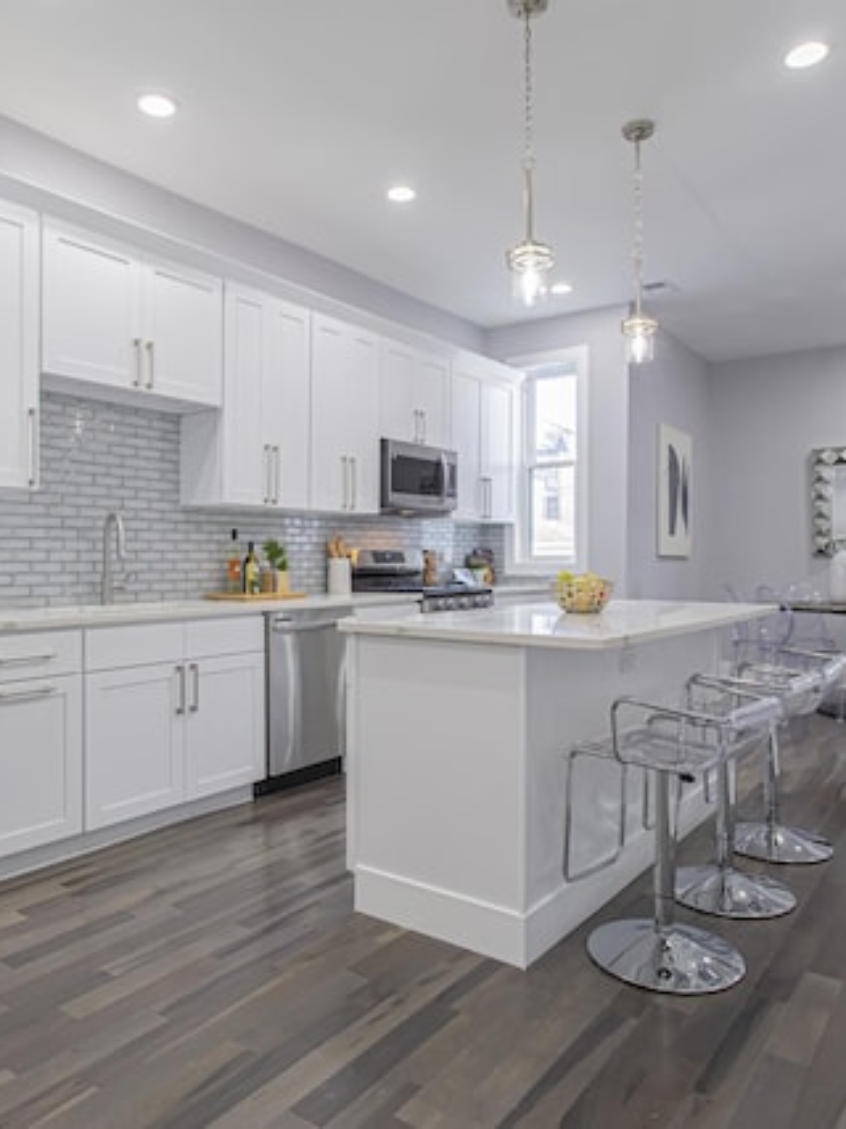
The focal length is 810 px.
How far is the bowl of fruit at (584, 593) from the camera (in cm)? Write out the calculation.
Edge pixels: (555, 592), (612, 592)
True span ≈ 20.7 cm
Span in pixels = 612 - 555 = 57 px
Depth = focal length × true span / span in pixels = 810 × 20.7 / 57 = 294.2 cm
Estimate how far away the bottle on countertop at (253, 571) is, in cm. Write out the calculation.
Edge pixels: (249, 542), (252, 594)
True span ≈ 28.2 cm
Span in pixels = √((252 - 249)² + (594 - 542)²) = 52 px
Depth = focal length × true span / span in pixels = 810 × 28.2 / 52 = 439.3 cm
